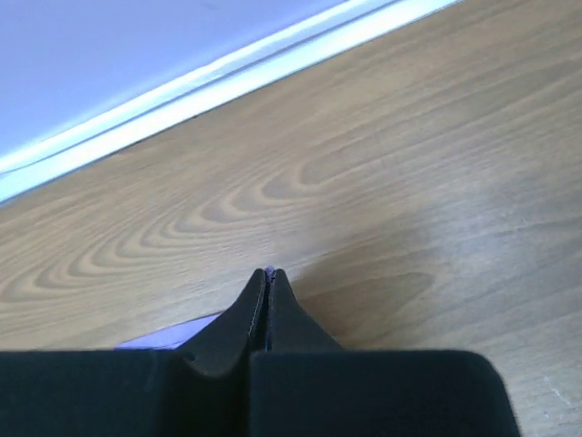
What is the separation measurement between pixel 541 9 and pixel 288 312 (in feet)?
0.687

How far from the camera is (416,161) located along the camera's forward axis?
22.0 centimetres

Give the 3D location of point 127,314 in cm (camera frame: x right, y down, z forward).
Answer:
(-10.5, 6.2, 26.1)

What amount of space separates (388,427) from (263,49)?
9.66 inches

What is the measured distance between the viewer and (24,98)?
0.239 meters

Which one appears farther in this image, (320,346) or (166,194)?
(166,194)

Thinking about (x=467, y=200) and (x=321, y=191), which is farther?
(x=321, y=191)

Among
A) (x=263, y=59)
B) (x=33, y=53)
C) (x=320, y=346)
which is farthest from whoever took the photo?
(x=263, y=59)

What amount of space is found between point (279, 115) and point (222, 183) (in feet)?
0.174

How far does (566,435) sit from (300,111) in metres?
0.214

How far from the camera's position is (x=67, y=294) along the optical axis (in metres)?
0.274

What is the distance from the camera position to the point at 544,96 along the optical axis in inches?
8.08

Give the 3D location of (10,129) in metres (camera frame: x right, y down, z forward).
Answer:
(-0.185, -0.059, 0.266)

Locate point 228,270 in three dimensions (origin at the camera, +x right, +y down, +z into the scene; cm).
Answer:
(-3.7, 3.1, 24.5)

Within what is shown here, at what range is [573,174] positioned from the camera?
0.657 ft

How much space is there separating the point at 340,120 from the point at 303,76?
0.035m

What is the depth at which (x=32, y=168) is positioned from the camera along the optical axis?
28.7cm

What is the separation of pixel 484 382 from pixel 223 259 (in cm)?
22.1

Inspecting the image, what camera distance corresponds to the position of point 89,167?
0.901 ft

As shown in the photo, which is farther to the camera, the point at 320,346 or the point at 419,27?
the point at 419,27

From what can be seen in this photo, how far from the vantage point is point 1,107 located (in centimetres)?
24.0

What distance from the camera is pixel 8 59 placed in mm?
203

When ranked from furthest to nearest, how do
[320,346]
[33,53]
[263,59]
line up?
[263,59] → [33,53] → [320,346]
